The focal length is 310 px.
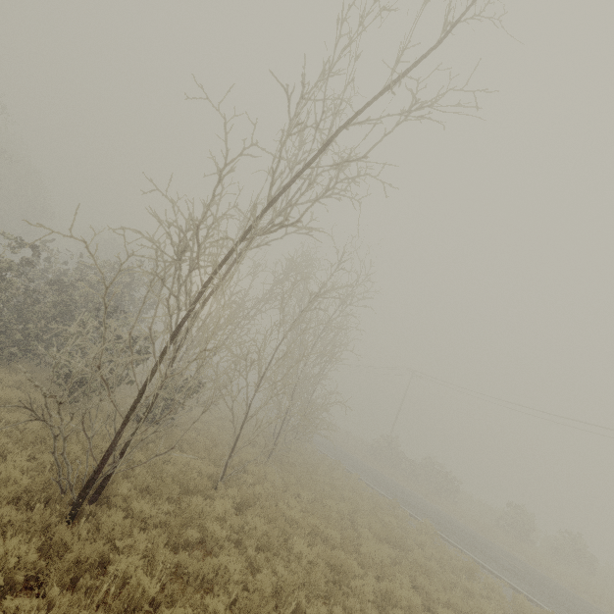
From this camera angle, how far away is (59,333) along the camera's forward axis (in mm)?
13777

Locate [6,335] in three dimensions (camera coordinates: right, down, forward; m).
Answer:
(-12.18, 1.19, 12.71)

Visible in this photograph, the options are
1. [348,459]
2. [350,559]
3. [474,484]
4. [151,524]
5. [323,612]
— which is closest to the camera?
[323,612]

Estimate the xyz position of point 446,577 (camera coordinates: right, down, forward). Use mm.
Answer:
(4935, 9563, 11131)

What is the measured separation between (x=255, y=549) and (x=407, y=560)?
697 centimetres

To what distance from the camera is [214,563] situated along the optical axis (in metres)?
6.19

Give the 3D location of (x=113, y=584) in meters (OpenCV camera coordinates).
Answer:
(-3.07, 4.39, 4.98)

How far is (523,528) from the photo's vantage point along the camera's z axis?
2532cm

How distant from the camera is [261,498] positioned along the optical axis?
10.8 m

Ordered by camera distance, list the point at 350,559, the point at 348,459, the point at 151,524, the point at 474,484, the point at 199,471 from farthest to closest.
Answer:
the point at 474,484 → the point at 348,459 → the point at 199,471 → the point at 350,559 → the point at 151,524

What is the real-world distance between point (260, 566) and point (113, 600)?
122 inches

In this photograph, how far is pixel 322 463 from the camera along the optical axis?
20735mm

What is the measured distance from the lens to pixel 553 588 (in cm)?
1545

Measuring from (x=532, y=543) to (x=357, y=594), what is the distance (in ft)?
89.8

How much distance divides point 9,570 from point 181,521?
2.90 m

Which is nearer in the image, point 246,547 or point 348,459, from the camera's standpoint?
point 246,547

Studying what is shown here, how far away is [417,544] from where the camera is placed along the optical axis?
522 inches

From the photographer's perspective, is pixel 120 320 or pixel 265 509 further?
pixel 120 320

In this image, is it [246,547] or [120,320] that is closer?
[246,547]
